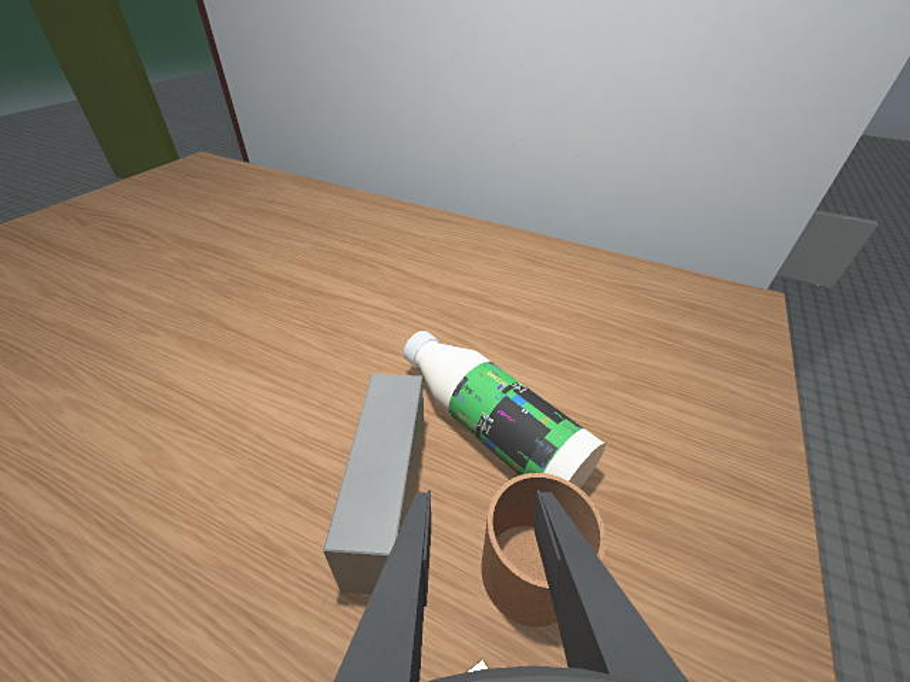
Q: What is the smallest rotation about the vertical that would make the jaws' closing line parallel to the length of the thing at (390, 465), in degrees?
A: 86
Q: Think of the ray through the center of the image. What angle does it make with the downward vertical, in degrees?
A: 48
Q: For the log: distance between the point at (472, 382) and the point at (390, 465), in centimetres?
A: 8.8
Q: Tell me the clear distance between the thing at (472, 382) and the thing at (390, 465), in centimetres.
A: 1.2
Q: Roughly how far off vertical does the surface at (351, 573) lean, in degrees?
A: 0
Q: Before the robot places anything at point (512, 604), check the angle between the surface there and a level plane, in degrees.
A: 89
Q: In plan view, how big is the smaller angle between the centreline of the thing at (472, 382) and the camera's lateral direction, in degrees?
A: 47
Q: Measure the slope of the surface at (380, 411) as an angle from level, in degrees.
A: 0
